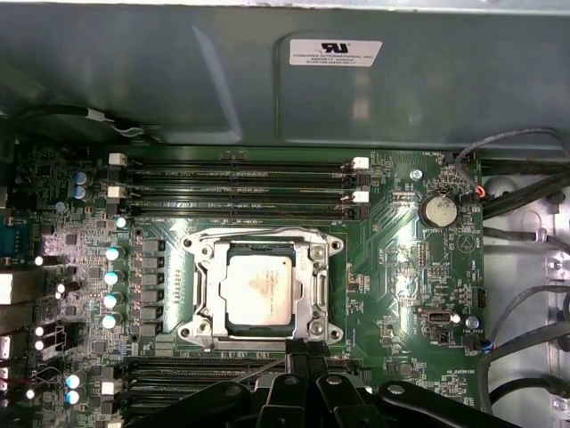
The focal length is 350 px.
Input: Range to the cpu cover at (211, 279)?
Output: 21.9cm
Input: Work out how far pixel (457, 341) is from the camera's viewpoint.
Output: 22.5cm
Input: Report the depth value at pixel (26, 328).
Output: 21.9cm
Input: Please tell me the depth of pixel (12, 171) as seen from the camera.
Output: 21.5cm
